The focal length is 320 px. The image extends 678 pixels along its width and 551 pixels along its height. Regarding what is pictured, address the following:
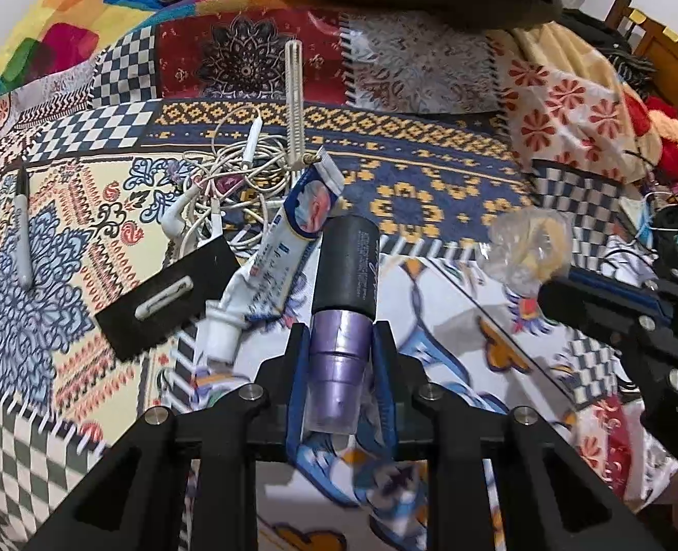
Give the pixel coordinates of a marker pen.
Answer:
(23, 231)

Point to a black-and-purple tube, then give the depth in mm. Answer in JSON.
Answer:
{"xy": [344, 302], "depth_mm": 114}

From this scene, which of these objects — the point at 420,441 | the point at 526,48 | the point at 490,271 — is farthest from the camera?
the point at 526,48

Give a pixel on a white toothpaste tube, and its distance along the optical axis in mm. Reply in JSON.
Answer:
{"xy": [285, 251], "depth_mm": 136}

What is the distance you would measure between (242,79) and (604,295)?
0.333 metres

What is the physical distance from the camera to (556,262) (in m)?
0.103

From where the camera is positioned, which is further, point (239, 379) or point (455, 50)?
point (455, 50)

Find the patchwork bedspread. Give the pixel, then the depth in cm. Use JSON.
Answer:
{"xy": [419, 190], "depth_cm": 18.1}

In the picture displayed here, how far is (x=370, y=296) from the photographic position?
121mm

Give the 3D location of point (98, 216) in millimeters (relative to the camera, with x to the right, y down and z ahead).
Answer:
(-143, -32, 145)

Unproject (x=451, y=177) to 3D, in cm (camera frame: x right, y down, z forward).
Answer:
(7.4, -6.3, 19.1)

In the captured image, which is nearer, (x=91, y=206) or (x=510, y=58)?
(x=91, y=206)

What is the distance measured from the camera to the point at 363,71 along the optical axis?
9.76 inches

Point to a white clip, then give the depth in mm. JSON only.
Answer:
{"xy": [162, 297], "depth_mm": 120}

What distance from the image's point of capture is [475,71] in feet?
0.817

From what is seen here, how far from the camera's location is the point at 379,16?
228 mm

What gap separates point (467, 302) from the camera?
0.152 metres

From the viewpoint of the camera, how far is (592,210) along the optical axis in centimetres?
24.9

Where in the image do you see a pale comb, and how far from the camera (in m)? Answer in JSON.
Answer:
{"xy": [294, 102], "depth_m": 0.150}

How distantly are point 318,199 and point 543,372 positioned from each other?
0.490 ft

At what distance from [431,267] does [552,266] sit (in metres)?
0.065

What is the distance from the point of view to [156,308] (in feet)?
0.390

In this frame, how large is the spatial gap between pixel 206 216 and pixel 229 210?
0.022 m
